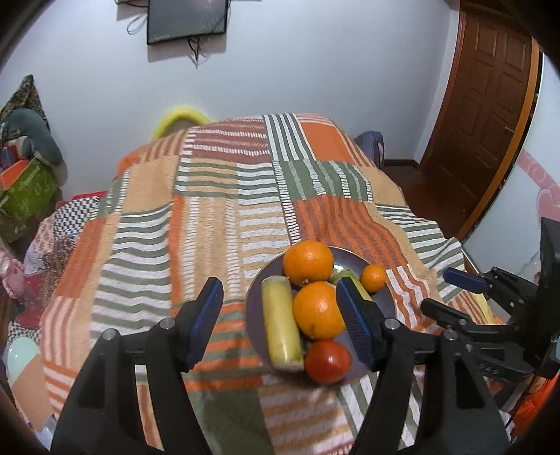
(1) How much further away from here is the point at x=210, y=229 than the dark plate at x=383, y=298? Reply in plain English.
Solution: About 7cm.
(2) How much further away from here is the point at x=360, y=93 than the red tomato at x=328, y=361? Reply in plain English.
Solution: About 105cm.
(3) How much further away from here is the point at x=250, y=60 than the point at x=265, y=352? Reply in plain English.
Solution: About 68cm.
